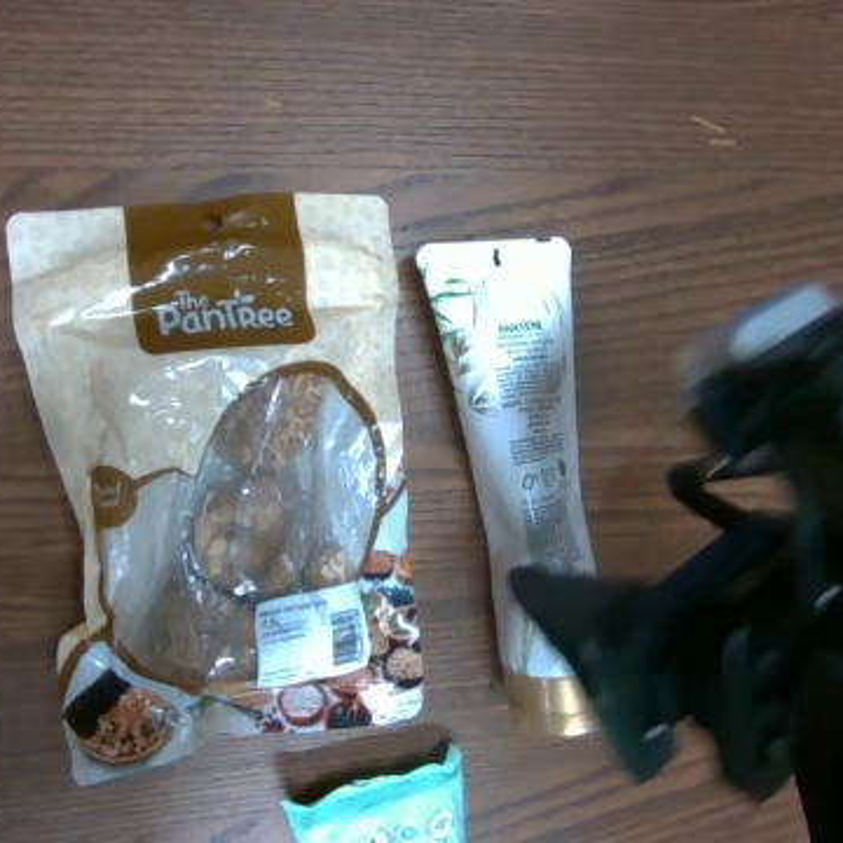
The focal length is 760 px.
- How far am I from the package located at x=207, y=312, measured at the fingertips (centimetres)?
= 22.5
- How much approach distance remains between the fingertips and the printed white label (centimetres)?
= 17.5
- Is the printed white label on the gripper's right or left side?
= left
